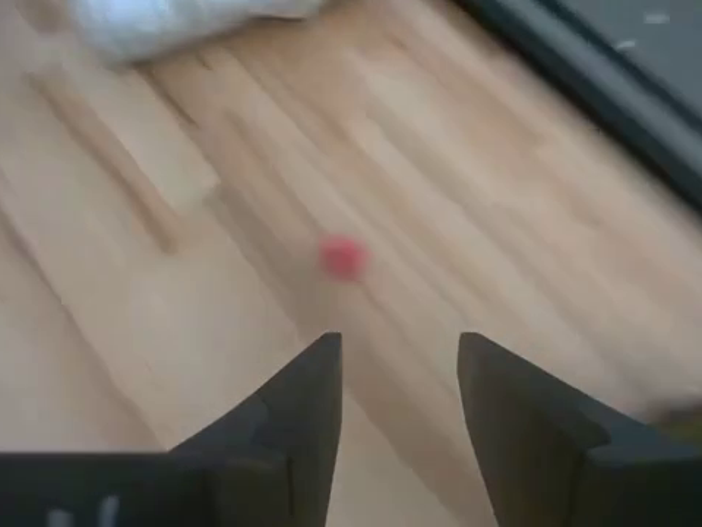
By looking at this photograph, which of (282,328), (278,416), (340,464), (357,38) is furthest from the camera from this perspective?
(357,38)

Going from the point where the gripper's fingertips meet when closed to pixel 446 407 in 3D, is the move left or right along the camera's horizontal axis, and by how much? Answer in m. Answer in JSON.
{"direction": "right", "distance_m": 0.047}

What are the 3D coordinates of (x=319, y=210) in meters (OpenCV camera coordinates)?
(-0.022, -0.038, 0.341)

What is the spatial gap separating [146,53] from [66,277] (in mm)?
185

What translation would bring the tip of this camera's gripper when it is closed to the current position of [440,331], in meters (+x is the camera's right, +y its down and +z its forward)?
(0.047, 0.026, 0.203)

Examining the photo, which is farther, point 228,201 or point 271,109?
point 271,109

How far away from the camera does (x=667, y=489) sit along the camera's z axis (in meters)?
0.044

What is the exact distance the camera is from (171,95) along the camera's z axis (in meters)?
0.375

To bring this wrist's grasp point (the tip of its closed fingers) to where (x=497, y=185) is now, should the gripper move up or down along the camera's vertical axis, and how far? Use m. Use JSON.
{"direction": "up", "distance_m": 0.077}

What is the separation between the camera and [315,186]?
1.142 ft

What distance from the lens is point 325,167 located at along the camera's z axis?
35.3cm

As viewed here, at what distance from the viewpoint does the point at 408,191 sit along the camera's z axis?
34.7 cm

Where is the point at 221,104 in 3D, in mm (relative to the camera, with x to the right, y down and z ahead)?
(-101, -124, 372)

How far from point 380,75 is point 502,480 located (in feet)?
1.169

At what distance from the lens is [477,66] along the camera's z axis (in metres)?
0.387

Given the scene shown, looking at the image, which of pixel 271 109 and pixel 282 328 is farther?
pixel 271 109

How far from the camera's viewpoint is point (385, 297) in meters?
0.320

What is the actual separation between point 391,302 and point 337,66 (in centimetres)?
20.2

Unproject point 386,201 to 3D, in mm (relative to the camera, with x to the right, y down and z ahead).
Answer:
(26, -45, 344)

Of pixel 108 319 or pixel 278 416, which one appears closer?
pixel 278 416

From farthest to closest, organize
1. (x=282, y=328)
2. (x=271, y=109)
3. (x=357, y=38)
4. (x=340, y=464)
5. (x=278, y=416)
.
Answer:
(x=357, y=38), (x=271, y=109), (x=282, y=328), (x=340, y=464), (x=278, y=416)

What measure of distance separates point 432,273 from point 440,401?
86mm

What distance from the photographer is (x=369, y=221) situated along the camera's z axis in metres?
0.339

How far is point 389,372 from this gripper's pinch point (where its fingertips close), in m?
0.201

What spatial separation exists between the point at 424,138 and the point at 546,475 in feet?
1.063

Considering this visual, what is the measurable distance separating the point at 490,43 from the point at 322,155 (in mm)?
179

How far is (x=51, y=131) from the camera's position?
363 mm
